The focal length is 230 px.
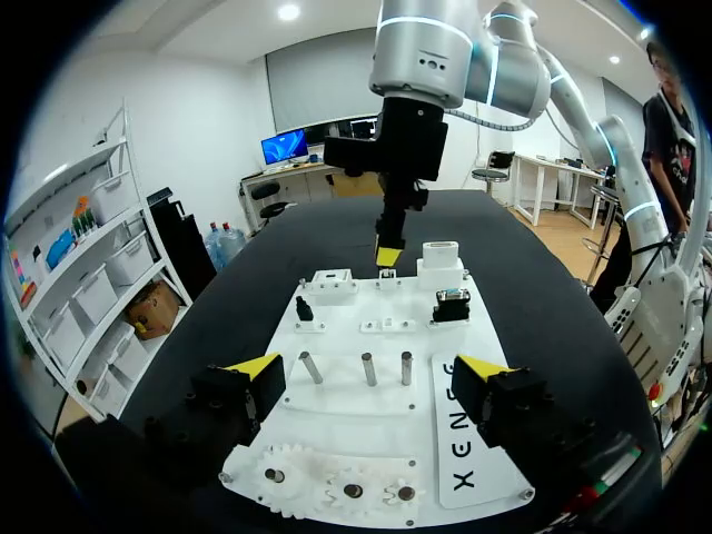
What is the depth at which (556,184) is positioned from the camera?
6.932ft

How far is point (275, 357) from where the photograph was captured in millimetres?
101

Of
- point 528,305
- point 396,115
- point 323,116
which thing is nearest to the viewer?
point 396,115

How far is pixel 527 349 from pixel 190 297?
185.2cm

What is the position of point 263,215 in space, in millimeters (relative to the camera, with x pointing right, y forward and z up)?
(-950, 1956, 519)

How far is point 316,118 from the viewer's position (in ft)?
8.65

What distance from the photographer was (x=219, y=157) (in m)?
1.91

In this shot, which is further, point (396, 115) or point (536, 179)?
point (536, 179)

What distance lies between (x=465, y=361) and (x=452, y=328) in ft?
0.50

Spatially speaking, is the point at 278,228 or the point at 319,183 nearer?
the point at 278,228

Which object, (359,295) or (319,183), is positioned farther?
(319,183)

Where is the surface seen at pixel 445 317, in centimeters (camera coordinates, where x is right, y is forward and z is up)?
(8.3, 23.5, -4.8)

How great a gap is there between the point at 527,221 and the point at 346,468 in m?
2.76

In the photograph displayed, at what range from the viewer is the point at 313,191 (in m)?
2.78

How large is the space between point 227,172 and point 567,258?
3.45m

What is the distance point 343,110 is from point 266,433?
330.1 cm

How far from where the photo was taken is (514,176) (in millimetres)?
2244

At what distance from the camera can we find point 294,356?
232mm

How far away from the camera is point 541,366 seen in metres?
0.17

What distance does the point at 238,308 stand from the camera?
12.83 inches

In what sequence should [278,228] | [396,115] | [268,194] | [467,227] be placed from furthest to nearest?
[268,194], [278,228], [467,227], [396,115]

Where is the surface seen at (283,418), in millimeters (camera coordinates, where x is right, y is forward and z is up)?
(-74, 168, -129)

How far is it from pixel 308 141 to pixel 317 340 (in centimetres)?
326.5
